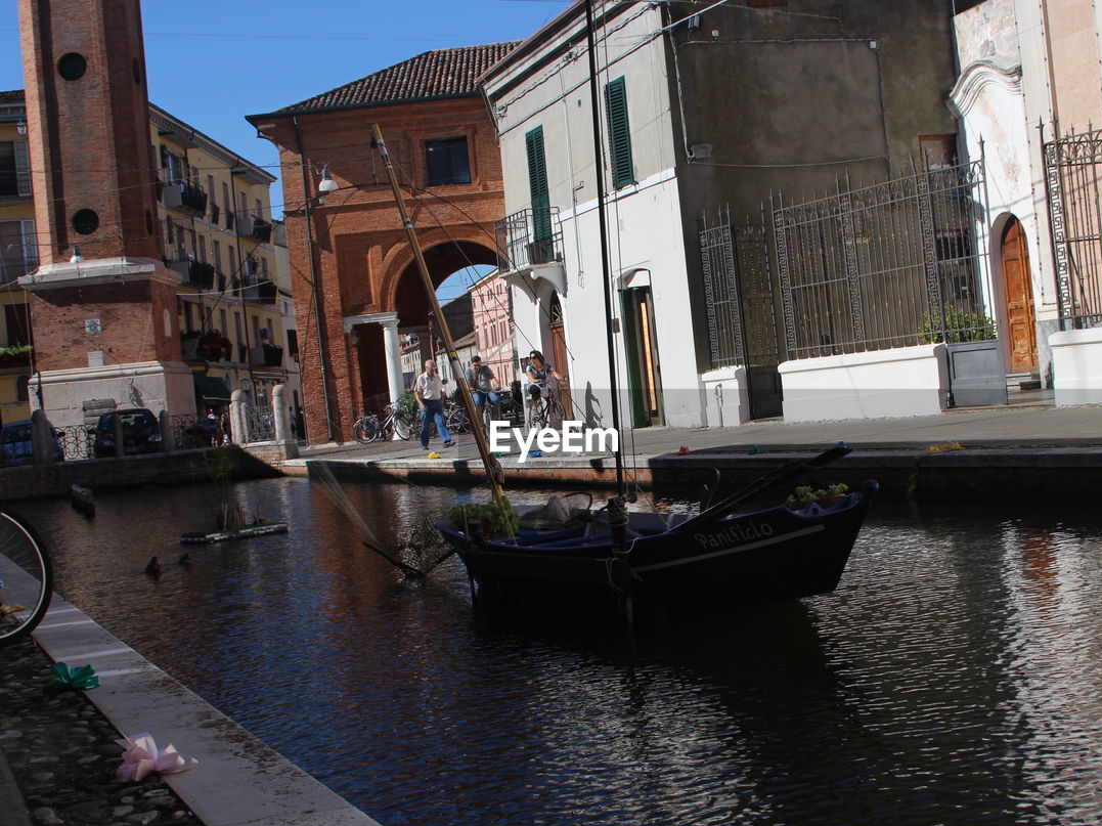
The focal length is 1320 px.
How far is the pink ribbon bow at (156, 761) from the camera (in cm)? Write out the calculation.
Endpoints: (118, 777), (197, 762)
Physical size ≈ 28.9 cm
Size in the image = √((197 − 118)² + (777 − 762)²) = 80 px
Depth = focal length × physical size ÷ size in the image = 1320 × 28.9 ÷ 80 = 476.9 cm
